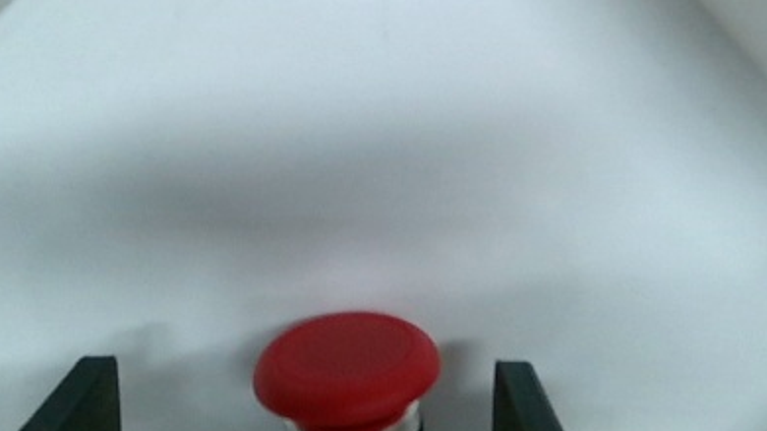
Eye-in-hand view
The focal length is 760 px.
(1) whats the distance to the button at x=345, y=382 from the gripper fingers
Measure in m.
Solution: 0.007
